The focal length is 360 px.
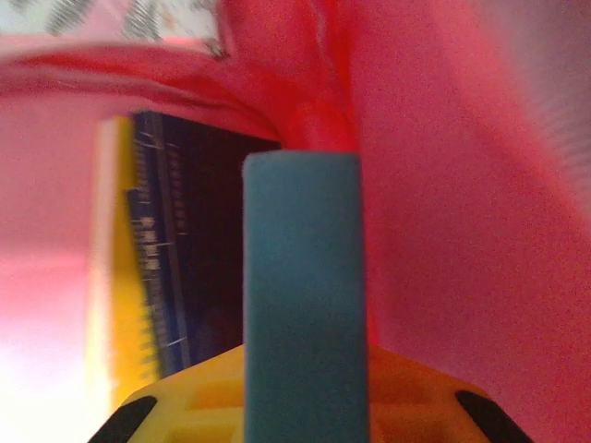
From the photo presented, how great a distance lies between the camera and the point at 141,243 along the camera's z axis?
0.172 metres

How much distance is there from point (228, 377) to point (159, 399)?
13 millimetres

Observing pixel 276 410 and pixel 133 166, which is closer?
pixel 276 410

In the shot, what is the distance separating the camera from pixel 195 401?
0.217 ft

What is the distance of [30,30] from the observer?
0.195m

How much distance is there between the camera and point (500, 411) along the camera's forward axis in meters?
0.058

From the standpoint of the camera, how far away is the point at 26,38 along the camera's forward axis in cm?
19.2

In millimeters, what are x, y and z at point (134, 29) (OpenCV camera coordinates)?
(-119, -139, 257)

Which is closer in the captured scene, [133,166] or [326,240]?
[326,240]

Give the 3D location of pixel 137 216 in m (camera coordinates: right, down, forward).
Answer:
(-0.077, -0.003, 0.172)

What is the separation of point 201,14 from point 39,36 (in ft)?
0.546

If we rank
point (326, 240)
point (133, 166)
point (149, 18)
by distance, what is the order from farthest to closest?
point (149, 18), point (133, 166), point (326, 240)

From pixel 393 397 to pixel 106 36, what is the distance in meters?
0.272

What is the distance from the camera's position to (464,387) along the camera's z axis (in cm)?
6.5

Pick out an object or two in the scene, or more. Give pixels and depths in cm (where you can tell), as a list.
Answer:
- teal booklet (304,278): 4.9 cm
- navy book (176,268)

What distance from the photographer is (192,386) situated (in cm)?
6.8

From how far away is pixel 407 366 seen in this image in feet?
0.239
